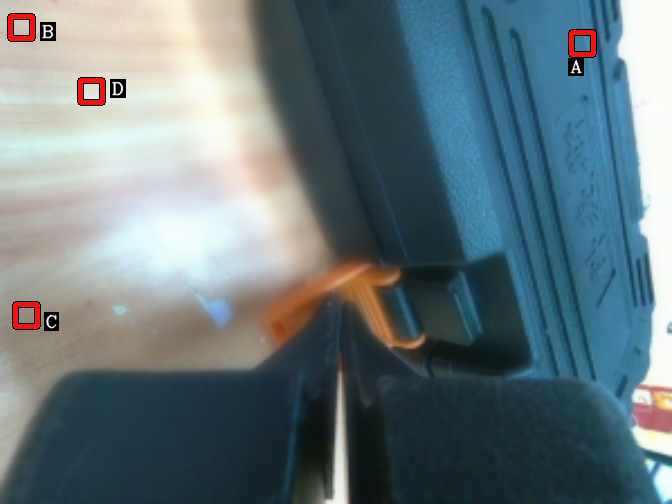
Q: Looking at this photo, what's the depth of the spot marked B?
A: 96 mm
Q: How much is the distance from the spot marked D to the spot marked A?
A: 160 mm
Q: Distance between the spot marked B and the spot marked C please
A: 69 mm
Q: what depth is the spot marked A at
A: 146 mm
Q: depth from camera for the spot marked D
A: 106 mm
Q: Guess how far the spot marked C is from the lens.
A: 100 mm
